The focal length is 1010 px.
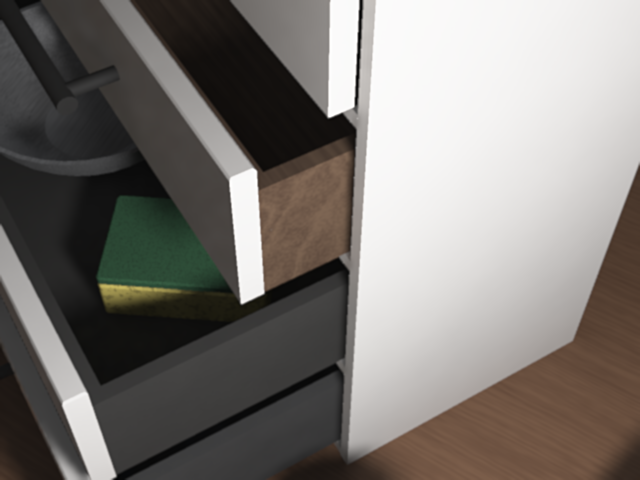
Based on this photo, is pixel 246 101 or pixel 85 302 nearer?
pixel 246 101

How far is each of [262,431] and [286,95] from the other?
0.191 metres

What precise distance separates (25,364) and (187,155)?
203 millimetres

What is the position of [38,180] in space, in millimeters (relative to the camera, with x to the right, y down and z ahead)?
(-180, -38, 649)

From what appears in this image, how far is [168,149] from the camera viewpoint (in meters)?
0.475

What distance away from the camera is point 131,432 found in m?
0.505

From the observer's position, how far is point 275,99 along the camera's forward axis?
1.821ft

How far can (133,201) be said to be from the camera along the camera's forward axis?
592 mm

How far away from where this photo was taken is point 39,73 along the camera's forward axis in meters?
0.500

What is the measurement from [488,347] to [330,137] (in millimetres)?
185

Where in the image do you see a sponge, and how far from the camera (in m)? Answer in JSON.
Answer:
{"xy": [164, 267], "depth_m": 0.563}

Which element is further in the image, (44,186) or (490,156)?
(44,186)

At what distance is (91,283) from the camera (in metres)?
0.599

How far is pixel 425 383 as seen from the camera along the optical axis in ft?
2.039

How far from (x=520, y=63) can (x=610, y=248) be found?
359 millimetres

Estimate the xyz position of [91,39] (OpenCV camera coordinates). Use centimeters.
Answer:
(-11.8, -10.4, 52.6)

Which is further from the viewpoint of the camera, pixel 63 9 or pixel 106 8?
pixel 63 9

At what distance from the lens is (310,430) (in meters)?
0.616
